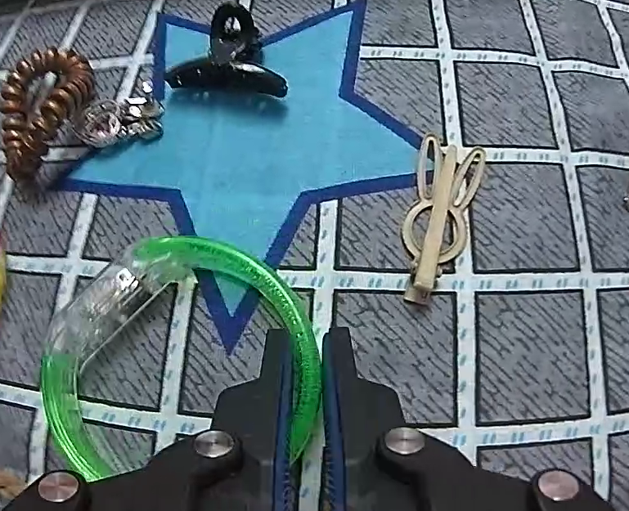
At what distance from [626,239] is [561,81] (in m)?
0.065

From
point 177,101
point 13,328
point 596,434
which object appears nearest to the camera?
point 596,434

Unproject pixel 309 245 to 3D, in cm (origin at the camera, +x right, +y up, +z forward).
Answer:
(-0.1, 0.3, 14.3)

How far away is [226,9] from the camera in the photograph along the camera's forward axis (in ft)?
0.497

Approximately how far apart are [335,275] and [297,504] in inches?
2.47

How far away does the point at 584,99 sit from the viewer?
159 millimetres

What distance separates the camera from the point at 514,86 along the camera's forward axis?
16.2cm

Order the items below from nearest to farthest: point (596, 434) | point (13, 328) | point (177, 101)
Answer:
point (596, 434), point (13, 328), point (177, 101)

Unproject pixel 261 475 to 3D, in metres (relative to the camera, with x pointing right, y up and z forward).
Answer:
(-0.009, -0.036, 0.077)

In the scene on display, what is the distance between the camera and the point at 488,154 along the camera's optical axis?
0.499ft

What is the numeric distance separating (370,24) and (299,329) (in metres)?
0.119

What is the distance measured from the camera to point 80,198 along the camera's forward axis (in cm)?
15.4

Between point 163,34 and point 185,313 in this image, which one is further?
point 163,34

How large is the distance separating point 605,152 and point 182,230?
0.467 ft

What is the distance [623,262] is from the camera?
0.443 feet

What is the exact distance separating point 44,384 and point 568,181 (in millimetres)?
170

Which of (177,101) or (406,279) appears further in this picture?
(177,101)

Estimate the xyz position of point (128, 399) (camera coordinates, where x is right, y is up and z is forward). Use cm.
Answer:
(-5.1, -4.0, 12.9)

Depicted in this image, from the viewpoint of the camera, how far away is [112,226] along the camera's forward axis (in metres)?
0.149

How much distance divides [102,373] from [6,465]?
0.146 ft

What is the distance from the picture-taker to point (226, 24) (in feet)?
0.524

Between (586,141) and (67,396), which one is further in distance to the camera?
(586,141)

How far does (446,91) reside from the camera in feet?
0.532
